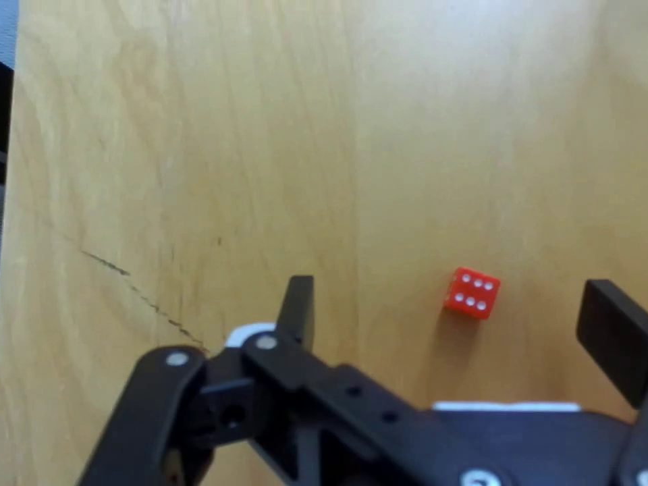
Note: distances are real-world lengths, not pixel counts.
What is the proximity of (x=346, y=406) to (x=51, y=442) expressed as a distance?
0.160 m

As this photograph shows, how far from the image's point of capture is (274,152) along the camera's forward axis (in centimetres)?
19.9

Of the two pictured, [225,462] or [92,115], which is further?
[92,115]

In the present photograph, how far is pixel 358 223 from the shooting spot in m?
0.192

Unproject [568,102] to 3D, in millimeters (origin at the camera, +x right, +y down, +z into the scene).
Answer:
(95, -55, 188)

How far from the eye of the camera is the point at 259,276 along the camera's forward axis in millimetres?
194

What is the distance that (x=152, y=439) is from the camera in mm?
86

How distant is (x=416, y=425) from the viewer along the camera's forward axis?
0.263 feet

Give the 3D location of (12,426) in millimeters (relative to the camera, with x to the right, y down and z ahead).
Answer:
(-120, 71, 198)

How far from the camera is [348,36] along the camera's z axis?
20.2 cm

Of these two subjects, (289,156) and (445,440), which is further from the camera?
(289,156)

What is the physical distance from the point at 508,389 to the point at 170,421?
0.130 m

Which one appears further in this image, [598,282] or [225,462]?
[225,462]

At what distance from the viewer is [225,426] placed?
0.115 metres

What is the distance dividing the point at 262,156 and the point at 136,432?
5.15 inches

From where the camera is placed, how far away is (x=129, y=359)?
19.6cm

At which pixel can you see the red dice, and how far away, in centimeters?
[471, 293], 17.0 centimeters

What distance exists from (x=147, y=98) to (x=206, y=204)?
0.170 feet
